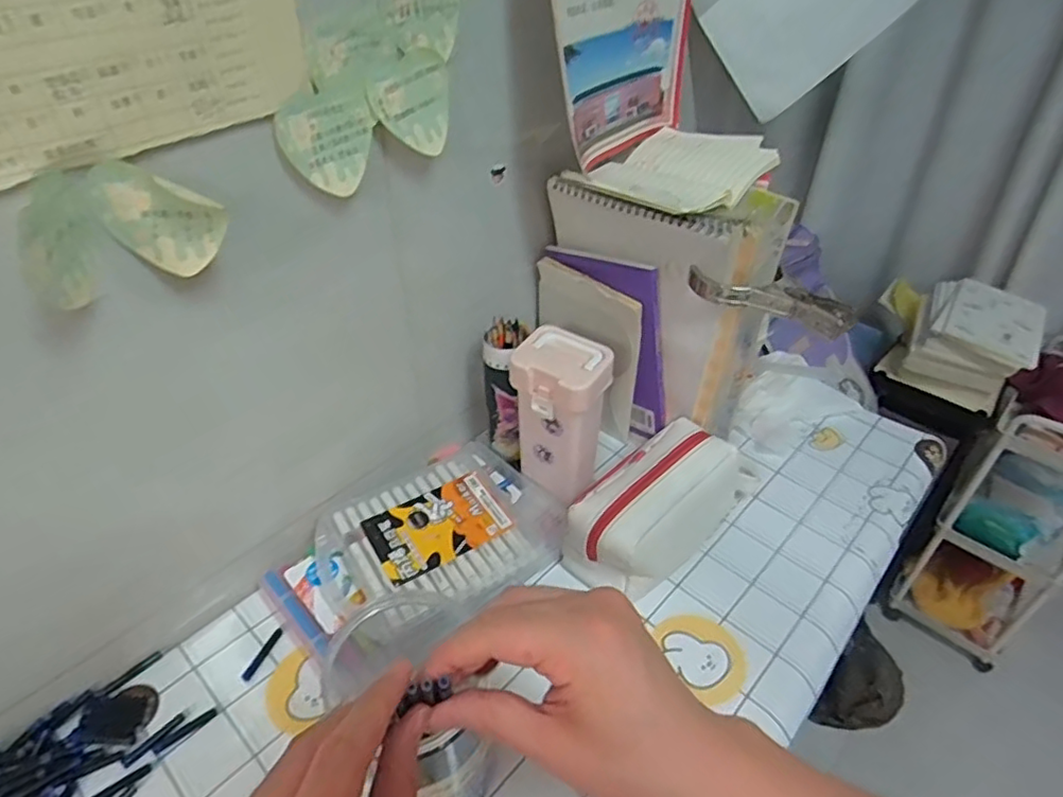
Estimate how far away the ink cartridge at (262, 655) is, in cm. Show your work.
Edge pixels: (281, 628), (243, 681)
Real size ≈ 5.5 cm
Size in the image = √((281 − 243)² + (681 − 628)²) = 65 px
Focal length ≈ 640 px
Distance = focal length × real size / size in the image = 640 × 5.5 / 65 = 54.2 cm
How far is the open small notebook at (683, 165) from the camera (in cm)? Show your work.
Edge pixels: (585, 176), (779, 159)
Real size ≈ 17.5 cm
Size in the image = √((779 − 585)² + (176 − 159)²) = 195 px
Distance = focal length × real size / size in the image = 640 × 17.5 / 195 = 57.4 cm
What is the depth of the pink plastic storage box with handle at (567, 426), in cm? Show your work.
Edge pixels: (569, 330), (537, 484)
Real size ≈ 15.2 cm
Size in the image = √((569 − 537)² + (484 − 330)²) = 157 px
Distance = focal length × real size / size in the image = 640 × 15.2 / 157 = 62.0 cm
